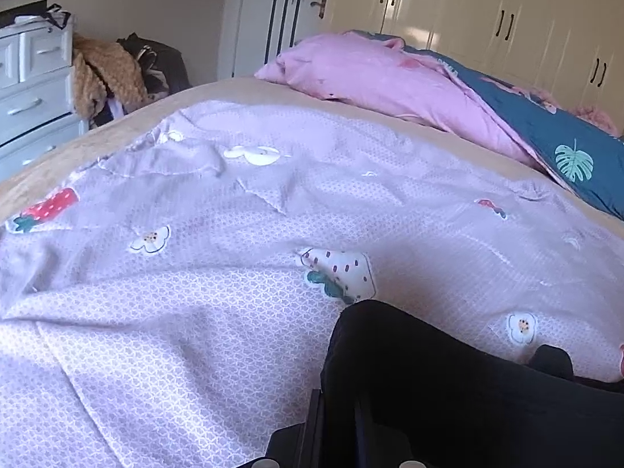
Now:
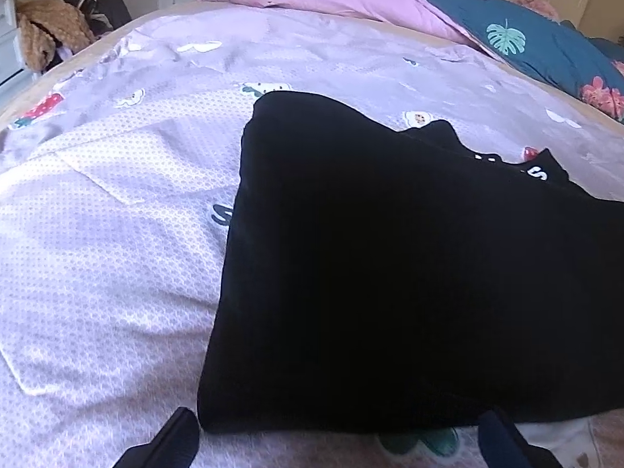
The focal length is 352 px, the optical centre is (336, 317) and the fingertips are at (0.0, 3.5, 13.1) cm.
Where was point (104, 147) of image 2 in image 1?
[101, 347]
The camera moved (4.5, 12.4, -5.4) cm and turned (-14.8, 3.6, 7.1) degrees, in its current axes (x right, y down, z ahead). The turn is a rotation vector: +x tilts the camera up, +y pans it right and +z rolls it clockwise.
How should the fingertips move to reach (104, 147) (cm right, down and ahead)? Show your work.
Match in image 1: (101, 347)
Lens distortion: too large to triangulate
Depth by eye ≈ 20.4 cm
Right of the camera ≈ -18.0 cm
Down from the camera ≈ -13.1 cm
From the fingertips = (right, down, depth) − fingertips = (-18.0, -13.1, 20.4) − (0.0, 3.5, 13.1) = (-18.0, -16.6, 7.3) cm
Would the fingertips close on that exact spot? no
